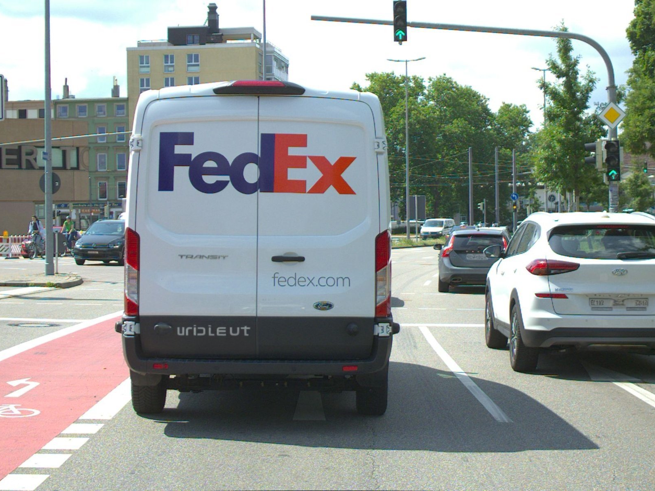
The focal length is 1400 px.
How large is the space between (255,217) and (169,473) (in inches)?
81.1

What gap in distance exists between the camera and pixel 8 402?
11.7 meters

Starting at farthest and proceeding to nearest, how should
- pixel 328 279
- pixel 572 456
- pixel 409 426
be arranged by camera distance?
1. pixel 409 426
2. pixel 328 279
3. pixel 572 456

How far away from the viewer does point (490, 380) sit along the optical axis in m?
13.7

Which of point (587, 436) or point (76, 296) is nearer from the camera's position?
point (587, 436)

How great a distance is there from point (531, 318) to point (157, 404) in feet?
16.1

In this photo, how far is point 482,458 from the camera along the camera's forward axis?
917 cm

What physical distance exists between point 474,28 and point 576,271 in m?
15.3

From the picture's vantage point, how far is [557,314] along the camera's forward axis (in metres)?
13.5

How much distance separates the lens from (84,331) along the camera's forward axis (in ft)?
63.0

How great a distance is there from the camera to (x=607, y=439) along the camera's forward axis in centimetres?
1010

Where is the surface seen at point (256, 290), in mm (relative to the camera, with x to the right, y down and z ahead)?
(-495, 313, 9800)

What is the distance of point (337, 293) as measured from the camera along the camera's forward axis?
32.1 ft

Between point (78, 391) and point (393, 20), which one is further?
point (393, 20)

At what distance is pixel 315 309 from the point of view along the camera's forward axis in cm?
978

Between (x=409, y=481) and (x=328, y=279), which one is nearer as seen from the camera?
(x=409, y=481)

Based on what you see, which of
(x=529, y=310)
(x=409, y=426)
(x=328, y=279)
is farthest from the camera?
(x=529, y=310)

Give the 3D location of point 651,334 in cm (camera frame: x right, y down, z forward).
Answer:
(305, 84, 1327)

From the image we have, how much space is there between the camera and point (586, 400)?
12.3 meters

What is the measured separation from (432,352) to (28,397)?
19.3ft

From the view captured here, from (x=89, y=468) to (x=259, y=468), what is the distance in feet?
3.43

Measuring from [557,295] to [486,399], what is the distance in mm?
1652

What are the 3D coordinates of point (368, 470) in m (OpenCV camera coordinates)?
(0.25, 1.39, 8.70)
